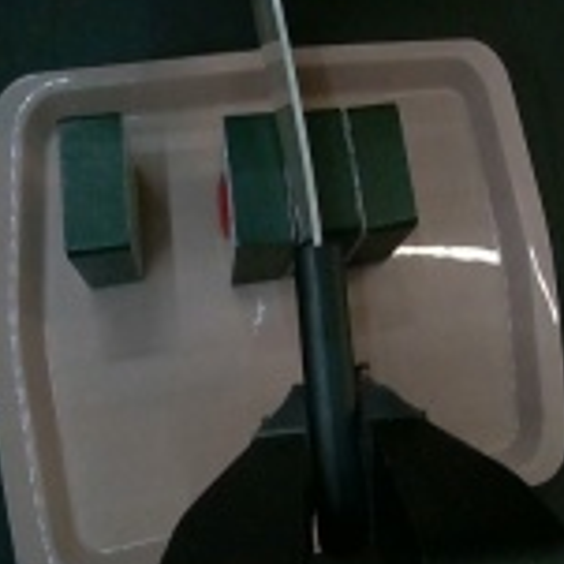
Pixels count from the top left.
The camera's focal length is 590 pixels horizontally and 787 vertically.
Q1. Distance from camera: which is greater, point <491, 98> or point <80, 442>? Tell me briefly.
A1. Point <491, 98>, by depth.

Q2. Distance from camera: which is greater, point <132, 498> or point <479, 214>? Tell me briefly.
A2. Point <479, 214>, by depth.

Q3. Say how far point <132, 498> is from point <435, 285>. Give it in m. Tell me briefly.
A3. Around 0.130 meters, point to point.

